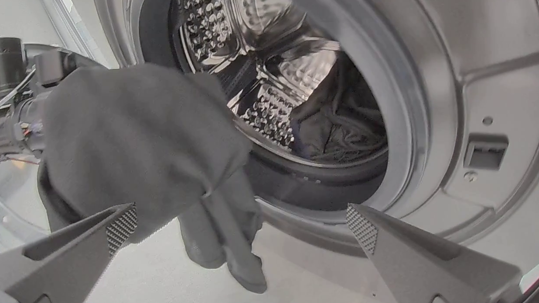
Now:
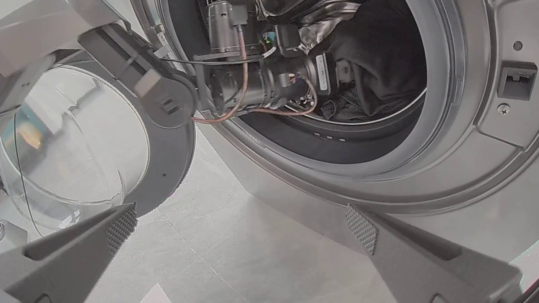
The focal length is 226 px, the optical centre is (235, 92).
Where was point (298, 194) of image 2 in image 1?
[275, 231]
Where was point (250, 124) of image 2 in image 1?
hidden
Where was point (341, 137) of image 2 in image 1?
[315, 179]
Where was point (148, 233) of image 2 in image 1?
[130, 262]
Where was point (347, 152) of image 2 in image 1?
[319, 196]
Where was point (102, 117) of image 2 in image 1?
hidden
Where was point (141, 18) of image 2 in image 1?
[118, 56]
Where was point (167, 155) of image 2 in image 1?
hidden
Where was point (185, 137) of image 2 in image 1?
hidden
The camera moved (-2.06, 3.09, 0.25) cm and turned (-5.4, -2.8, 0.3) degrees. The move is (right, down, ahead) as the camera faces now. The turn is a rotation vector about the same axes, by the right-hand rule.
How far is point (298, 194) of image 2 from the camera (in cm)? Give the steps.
In image 1: (275, 231)
Lens distortion: too large to triangulate
Depth by eye: about 38.0 cm
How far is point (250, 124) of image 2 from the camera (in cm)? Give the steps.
In image 1: hidden, so can't triangulate
Depth by eye: about 34.9 cm
